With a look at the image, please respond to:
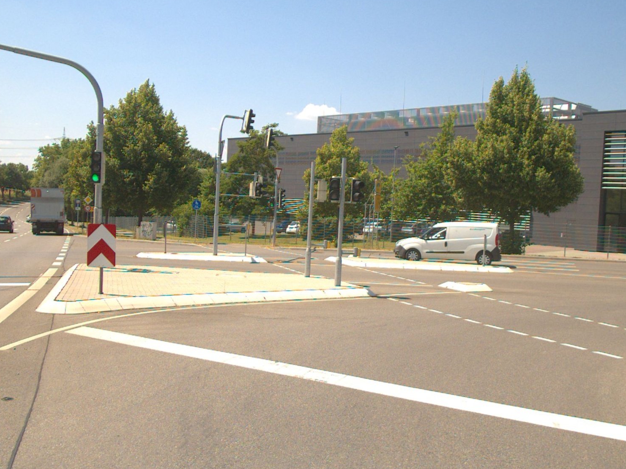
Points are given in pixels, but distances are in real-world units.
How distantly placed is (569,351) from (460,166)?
1149 inches

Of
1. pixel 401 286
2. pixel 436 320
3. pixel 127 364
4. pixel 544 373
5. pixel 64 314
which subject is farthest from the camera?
pixel 401 286

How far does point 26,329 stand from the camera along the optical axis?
926 cm

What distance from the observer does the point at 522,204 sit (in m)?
38.6

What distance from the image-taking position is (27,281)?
52.3ft

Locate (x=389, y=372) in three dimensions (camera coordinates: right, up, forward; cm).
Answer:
(84, -146, 757)

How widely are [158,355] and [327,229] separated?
48731 millimetres

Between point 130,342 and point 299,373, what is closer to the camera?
point 299,373

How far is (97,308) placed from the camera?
11.4 meters

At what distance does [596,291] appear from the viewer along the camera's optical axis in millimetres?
21421

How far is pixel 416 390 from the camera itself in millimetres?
6820

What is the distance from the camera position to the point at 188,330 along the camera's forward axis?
32.0ft

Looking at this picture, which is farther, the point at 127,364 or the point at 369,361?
the point at 369,361

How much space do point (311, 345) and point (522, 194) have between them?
30.6 meters

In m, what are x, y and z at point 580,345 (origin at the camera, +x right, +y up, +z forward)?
(4.13, -1.63, 10.69)

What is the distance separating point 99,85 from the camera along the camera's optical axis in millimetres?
18521

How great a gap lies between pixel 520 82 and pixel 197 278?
2792cm

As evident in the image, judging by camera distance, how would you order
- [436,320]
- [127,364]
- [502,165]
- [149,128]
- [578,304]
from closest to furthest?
[127,364]
[436,320]
[578,304]
[502,165]
[149,128]

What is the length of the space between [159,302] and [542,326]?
23.5ft

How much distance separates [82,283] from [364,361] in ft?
25.8

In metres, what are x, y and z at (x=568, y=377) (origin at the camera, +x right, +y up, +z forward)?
(2.89, -1.54, 7.83)

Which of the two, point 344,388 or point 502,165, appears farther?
point 502,165

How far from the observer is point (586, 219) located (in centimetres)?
6106
